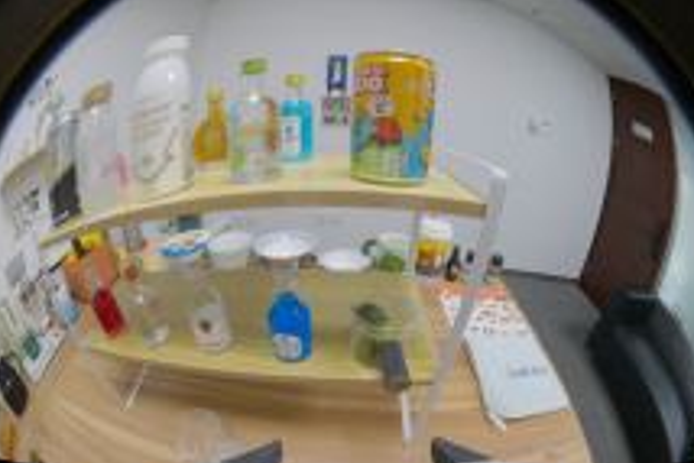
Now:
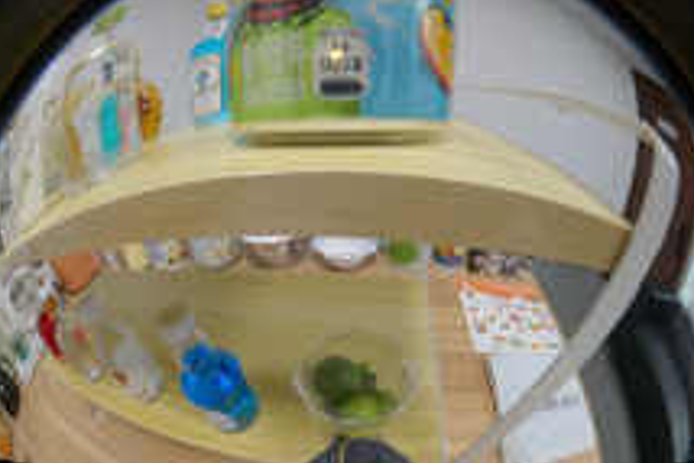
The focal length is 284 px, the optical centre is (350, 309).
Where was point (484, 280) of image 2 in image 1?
[460, 286]
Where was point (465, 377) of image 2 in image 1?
[448, 356]
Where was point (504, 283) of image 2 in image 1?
[477, 288]
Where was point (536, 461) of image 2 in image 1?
[515, 413]
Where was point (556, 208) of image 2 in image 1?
[456, 201]
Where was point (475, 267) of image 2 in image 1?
[451, 276]
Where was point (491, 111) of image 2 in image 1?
[467, 140]
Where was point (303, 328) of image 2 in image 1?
[333, 302]
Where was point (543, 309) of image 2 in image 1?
[511, 306]
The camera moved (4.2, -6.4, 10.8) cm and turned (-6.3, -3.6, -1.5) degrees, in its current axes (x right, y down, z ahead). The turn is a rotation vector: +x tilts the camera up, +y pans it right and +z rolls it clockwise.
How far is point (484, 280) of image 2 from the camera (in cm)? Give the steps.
Same point in image 1: (460, 286)
Lens distortion: too large to triangulate
Depth ≈ 54.8 cm
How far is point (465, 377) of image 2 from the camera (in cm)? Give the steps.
Same point in image 1: (448, 356)
Lens distortion: too large to triangulate
Depth ≈ 38.6 cm
